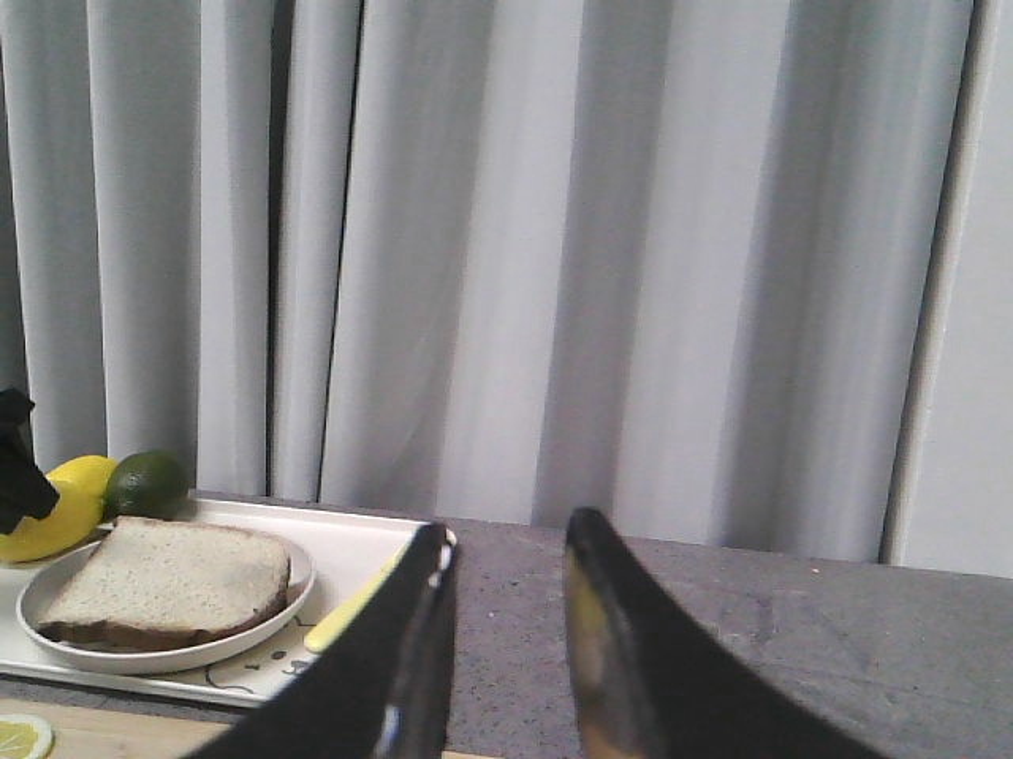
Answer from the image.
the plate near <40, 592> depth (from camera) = 54.2 centimetres
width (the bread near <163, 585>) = 14.1 centimetres
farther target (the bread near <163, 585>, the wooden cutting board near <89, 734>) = the bread
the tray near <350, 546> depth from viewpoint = 69.5 centimetres
